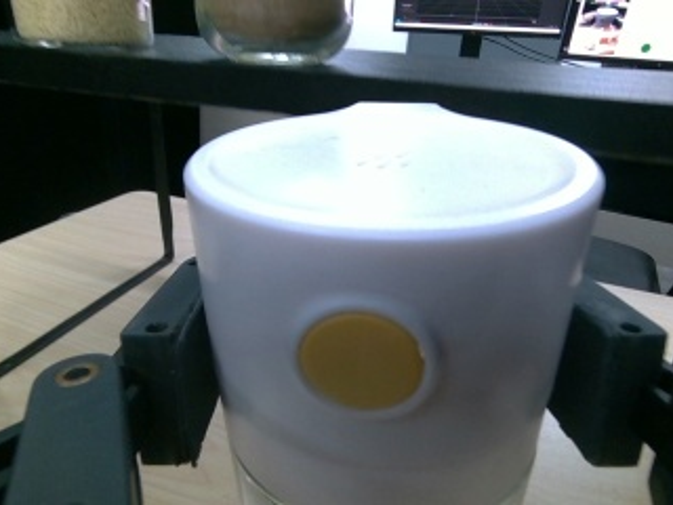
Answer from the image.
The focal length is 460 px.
farther from lens, the point at 613,407 or the point at 579,26:
the point at 579,26
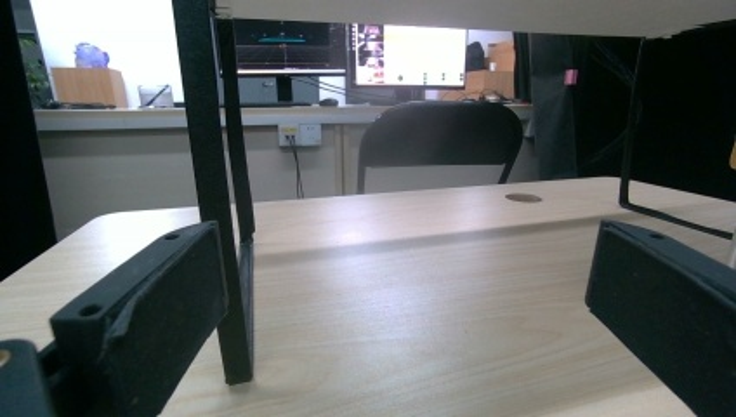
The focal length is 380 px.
farther from lens, the point at 289,113 or the point at 512,212:
the point at 289,113
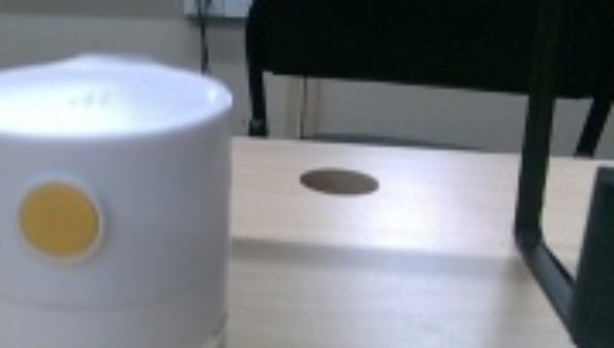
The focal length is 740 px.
farther from lens, the point at 376,175 or the point at 407,121:
the point at 407,121
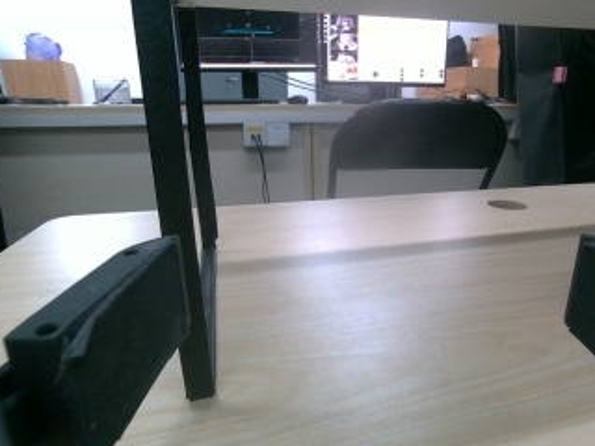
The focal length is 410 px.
farther from lens, the point at 222,231 or the point at 361,290:
the point at 222,231
